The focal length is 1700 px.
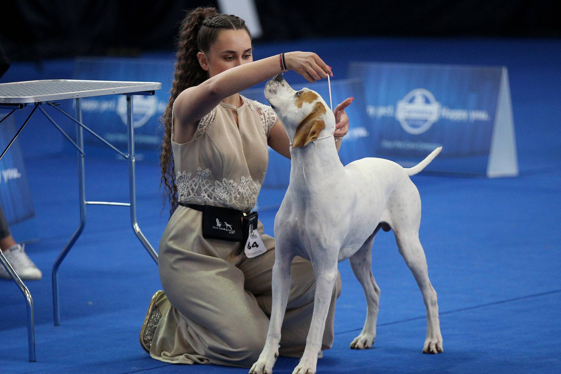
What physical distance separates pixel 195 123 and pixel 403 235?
2.77 ft

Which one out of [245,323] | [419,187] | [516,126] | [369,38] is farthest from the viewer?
[369,38]

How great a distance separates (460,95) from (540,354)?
313 inches

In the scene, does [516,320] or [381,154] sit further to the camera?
[381,154]

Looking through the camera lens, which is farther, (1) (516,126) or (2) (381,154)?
(1) (516,126)

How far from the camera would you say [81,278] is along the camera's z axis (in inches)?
347

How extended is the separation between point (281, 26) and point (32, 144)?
18376 millimetres

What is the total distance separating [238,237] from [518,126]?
12.2 m

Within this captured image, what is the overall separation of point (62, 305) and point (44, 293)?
0.41 metres

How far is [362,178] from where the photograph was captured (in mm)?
5741

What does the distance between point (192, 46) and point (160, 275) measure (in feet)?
2.80

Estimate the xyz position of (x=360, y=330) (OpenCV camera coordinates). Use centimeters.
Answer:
(33, 59, 705)

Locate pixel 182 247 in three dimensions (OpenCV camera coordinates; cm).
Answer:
(-36, 22, 618)

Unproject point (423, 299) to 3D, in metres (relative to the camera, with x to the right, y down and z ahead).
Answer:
(0.58, 0.46, 6.94)

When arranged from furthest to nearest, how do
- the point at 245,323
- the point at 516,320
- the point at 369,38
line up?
the point at 369,38, the point at 516,320, the point at 245,323

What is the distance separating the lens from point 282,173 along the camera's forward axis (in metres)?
12.0

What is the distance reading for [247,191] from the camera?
20.5 feet

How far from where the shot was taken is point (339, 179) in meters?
5.48

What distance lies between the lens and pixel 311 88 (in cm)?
1248

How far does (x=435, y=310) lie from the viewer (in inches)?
245

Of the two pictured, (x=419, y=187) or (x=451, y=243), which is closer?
(x=451, y=243)

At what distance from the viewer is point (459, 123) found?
46.0 feet

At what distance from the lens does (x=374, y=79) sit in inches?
592
